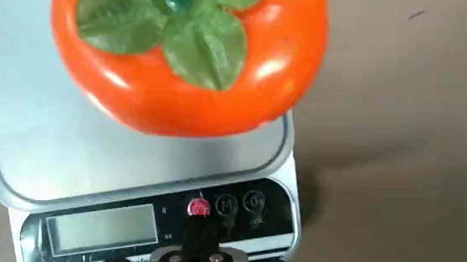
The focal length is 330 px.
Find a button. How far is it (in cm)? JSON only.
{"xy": [198, 208], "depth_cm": 17.0}
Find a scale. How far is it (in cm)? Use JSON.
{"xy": [89, 124], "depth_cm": 14.7}
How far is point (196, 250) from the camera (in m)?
0.121
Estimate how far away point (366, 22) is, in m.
0.191
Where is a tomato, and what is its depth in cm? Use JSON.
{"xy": [192, 32], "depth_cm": 8.2}
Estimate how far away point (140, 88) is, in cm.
8.7
